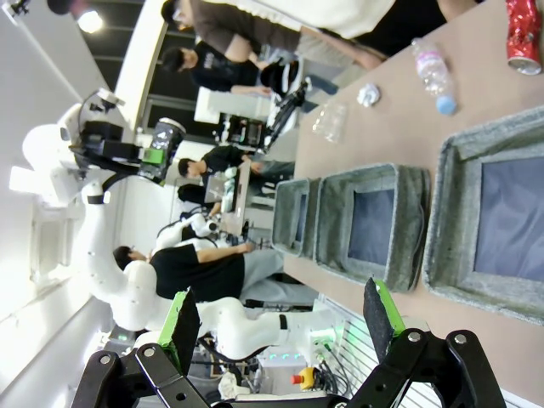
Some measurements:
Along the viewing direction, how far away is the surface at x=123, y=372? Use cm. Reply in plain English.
The distance between the camera and the surface at x=123, y=372 comes out to 8.7 centimetres.
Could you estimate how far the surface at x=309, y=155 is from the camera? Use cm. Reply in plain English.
From the lens, the surface at x=309, y=155 is about 105.6 centimetres away.
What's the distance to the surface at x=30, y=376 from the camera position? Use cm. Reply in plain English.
The depth of the surface at x=30, y=376 is 176.7 centimetres.
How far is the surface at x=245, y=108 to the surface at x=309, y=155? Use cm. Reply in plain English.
In the real scene, the surface at x=245, y=108 and the surface at x=309, y=155 are separated by 454.9 centimetres, point to point.
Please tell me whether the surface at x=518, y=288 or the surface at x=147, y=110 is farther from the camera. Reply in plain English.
Of the surface at x=518, y=288 and the surface at x=147, y=110, the one farther from the camera is the surface at x=147, y=110.
